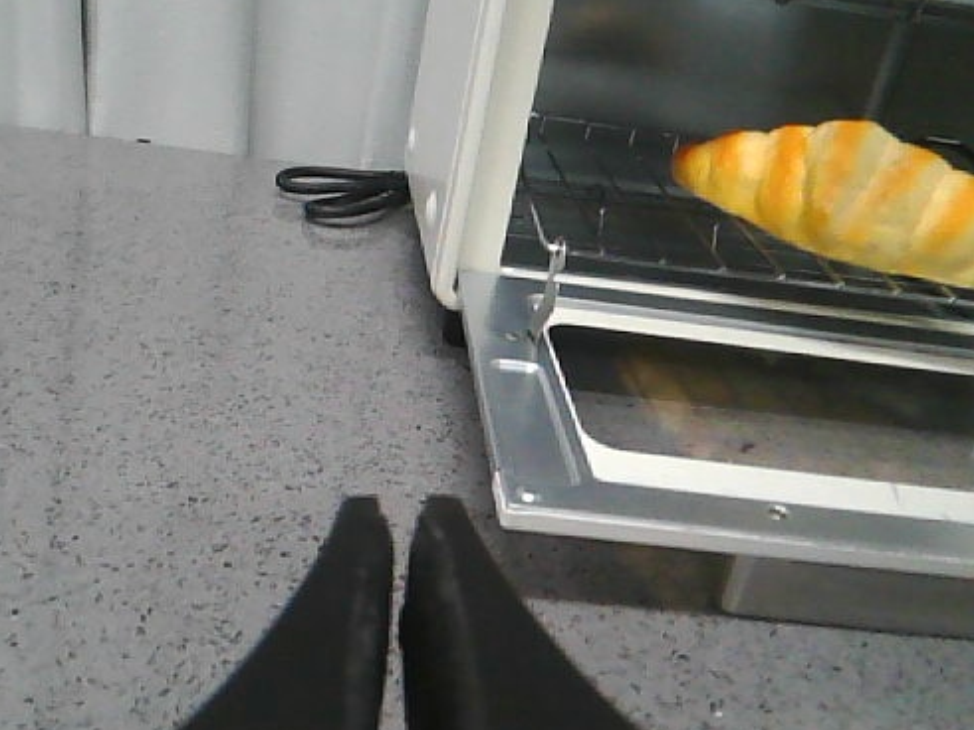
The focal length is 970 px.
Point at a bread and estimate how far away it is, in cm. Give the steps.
Position in the image: (838, 189)
Endpoints: (847, 262), (881, 128)
Apparent span = sqrt((881 - 847)^2 + (262 - 128)^2) = 138 px
True span ≈ 5.5 cm
Distance from the camera = focal length * true span / apparent span = 970 * 5.5 / 138 = 38.7 cm
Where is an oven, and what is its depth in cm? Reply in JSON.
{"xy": [697, 383], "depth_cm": 43.2}
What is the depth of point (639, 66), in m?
0.56
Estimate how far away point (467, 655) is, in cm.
7.9
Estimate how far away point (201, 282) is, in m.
0.46
